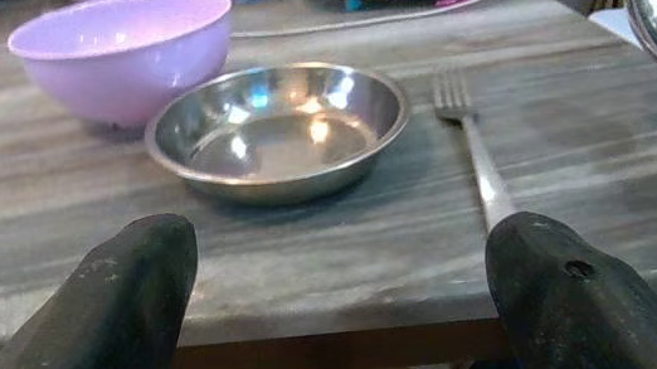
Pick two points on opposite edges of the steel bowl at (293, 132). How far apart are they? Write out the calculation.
Physical size ≈ 12.4 cm
Opposite edges: (148, 146), (405, 123)
Size in pixels = √((405 - 148)² + (146 - 123)²) = 258 px
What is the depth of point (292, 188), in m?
0.219
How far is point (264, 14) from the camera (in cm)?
52.2
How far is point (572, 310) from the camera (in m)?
0.072
